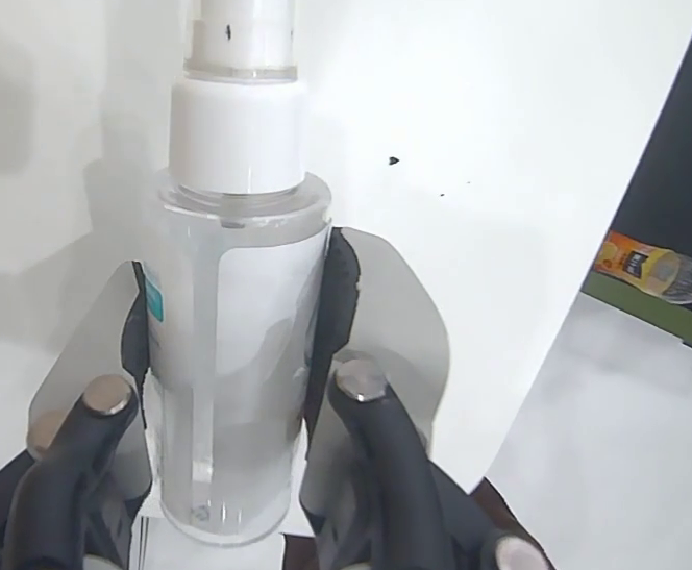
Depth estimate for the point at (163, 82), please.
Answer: 13.3 cm
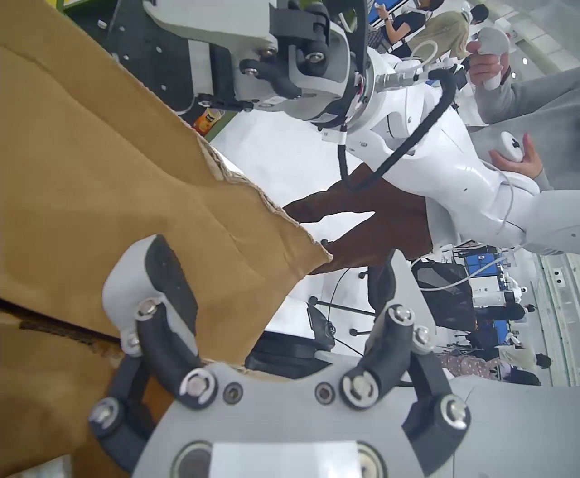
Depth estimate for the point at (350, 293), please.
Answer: 175.3 cm
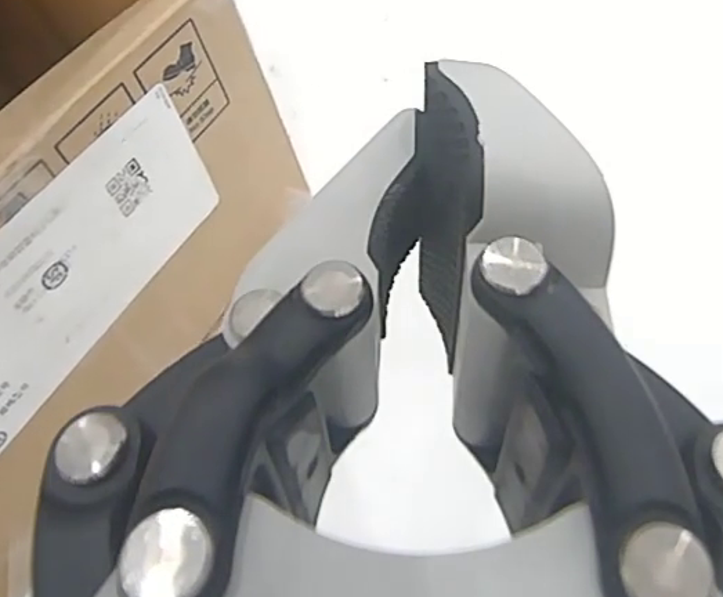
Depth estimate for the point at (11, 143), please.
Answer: 22.0 cm
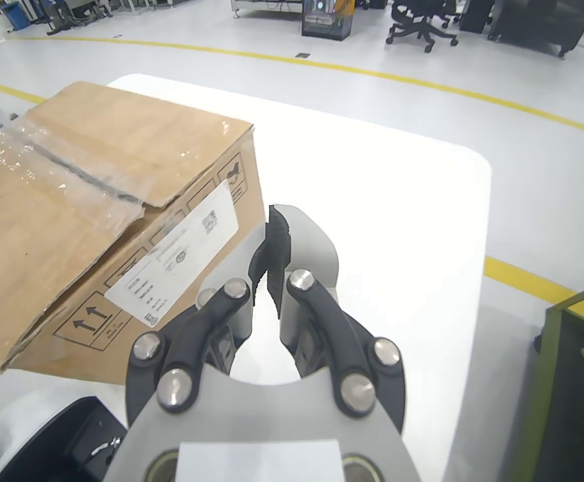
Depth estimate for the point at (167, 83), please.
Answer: 62.4 cm
